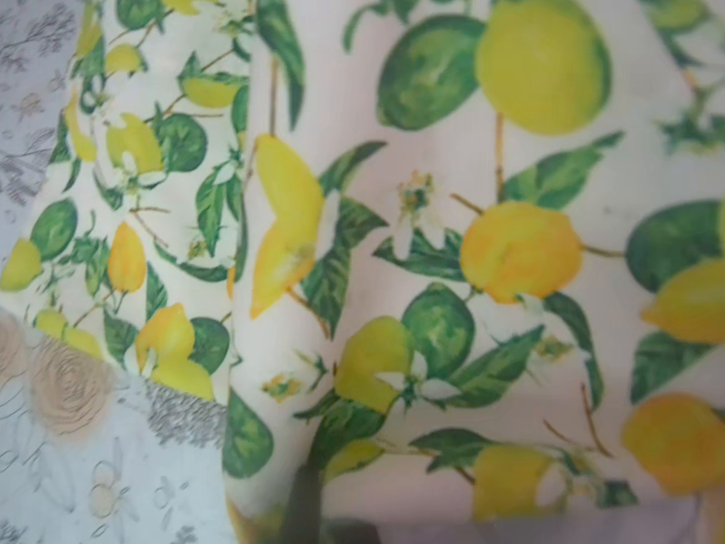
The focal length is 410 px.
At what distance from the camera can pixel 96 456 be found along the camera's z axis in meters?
0.147

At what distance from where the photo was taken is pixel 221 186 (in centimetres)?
13.4

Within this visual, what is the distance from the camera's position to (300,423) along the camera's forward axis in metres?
0.094

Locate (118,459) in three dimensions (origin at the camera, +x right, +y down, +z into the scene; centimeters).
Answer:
(-9.0, 6.4, 14.6)

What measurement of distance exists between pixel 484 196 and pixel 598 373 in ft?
0.163

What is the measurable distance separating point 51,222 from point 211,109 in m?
0.082

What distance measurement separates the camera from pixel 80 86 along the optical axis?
5.73 inches

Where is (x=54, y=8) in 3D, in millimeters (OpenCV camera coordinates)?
(-146, -116, 180)

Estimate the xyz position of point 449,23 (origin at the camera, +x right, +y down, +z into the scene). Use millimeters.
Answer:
(16, -42, 76)

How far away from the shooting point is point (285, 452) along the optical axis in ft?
0.305

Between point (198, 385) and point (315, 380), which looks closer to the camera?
point (315, 380)

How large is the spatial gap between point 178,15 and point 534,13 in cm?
11.6

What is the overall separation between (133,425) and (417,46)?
0.149 meters

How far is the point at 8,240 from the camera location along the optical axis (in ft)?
0.547

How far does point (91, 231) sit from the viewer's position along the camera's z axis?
14.6 cm

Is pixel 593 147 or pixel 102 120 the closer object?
pixel 593 147

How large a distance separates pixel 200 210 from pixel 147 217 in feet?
0.069

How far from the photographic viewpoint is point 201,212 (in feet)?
0.444

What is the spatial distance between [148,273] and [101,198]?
1.32 inches

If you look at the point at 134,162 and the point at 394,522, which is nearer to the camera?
the point at 394,522

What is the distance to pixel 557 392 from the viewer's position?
0.104 m
